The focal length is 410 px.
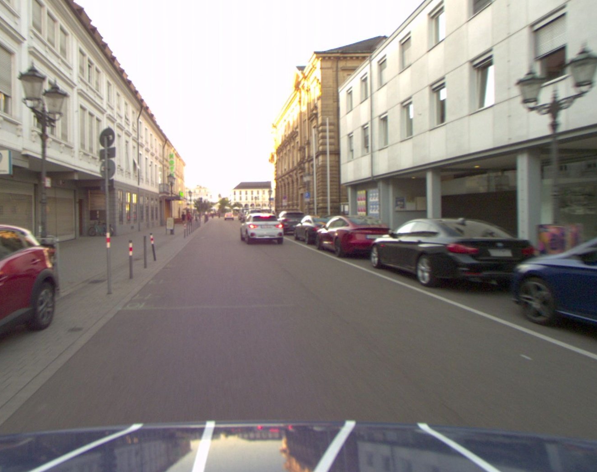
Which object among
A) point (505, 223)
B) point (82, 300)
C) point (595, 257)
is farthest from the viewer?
point (505, 223)

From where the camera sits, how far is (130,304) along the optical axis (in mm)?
7398

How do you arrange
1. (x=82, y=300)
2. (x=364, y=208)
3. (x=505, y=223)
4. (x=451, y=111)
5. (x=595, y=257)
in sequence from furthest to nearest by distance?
(x=364, y=208), (x=505, y=223), (x=451, y=111), (x=82, y=300), (x=595, y=257)

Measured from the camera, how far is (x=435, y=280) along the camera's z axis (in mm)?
8945

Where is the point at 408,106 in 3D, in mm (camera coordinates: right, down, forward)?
(5655, -7116, 24146)

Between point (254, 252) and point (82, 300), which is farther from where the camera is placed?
point (254, 252)

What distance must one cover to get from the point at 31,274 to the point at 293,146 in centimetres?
5653

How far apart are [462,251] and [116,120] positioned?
23934 mm

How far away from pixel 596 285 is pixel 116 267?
11.5 metres

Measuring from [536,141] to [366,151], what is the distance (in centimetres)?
1615

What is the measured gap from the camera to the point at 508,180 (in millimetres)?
22771

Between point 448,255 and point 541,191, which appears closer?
point 448,255

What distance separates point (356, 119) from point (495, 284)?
2515cm

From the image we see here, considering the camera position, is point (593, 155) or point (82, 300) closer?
point (82, 300)

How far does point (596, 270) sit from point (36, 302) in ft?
22.3

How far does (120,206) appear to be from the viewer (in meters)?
26.8

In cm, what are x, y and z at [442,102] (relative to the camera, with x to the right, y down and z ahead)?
(648, -639, 2134)

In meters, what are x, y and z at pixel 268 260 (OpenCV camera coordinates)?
(-1.15, 0.81, 14.02)

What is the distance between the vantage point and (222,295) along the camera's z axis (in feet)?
27.4

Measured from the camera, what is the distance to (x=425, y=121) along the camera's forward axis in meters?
21.8

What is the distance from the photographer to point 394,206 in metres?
28.0

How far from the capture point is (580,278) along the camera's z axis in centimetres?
572

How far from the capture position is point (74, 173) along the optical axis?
715 inches
